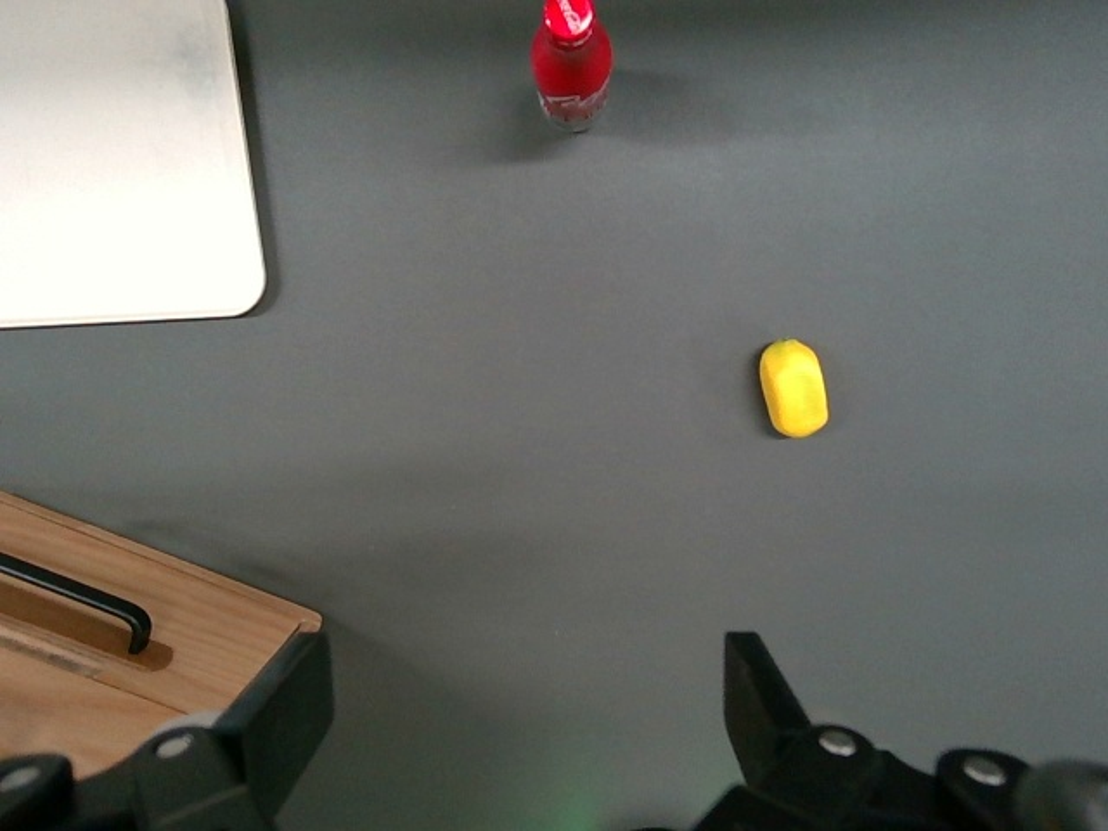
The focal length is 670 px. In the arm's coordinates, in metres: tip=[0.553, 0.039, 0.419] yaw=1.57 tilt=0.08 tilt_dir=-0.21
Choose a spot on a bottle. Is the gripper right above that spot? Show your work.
Bottle: pixel (572, 47)
Spot straight below the gripper: (560, 377)
Gap right in the picture ≈ 0.015 m
Gap up in the picture ≈ 0.212 m
Picture right, in the arm's axes = (cos(yaw), sin(yaw)) = (cos(1.57), sin(1.57)) = (0.001, 1.000)
Picture up, in the arm's axes = (-sin(yaw), cos(yaw)) = (-1.000, 0.001)
Move = gap right · picture right + gap up · picture up = 0.015 · (0.001, 1.000) + 0.212 · (-1.000, 0.001) = (-0.212, 0.015) m
Target = tip + move = (0.553, 0.039) + (-0.212, 0.015) = (0.341, 0.054) m
Length of the move = √((-0.212)² + 0.015²) = 0.213 m
Lined up (within 0.02 m)? 0.213 ≥ 0.02, so no
